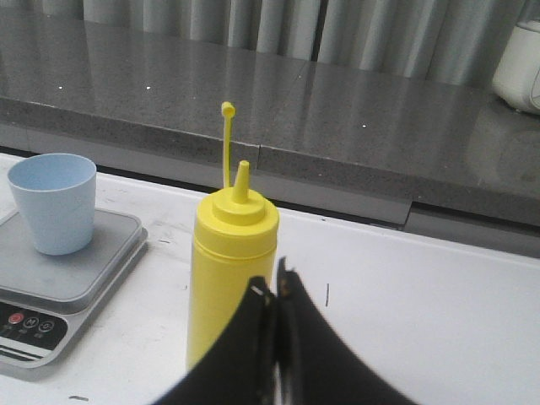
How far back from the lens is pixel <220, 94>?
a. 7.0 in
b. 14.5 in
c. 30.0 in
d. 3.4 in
c
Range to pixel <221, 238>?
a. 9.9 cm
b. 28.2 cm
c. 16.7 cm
b
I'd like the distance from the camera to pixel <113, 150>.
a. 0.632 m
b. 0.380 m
a
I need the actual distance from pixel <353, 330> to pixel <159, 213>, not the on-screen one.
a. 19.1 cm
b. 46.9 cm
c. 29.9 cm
c
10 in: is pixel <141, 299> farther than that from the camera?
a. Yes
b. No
a
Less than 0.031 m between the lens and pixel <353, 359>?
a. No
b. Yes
a
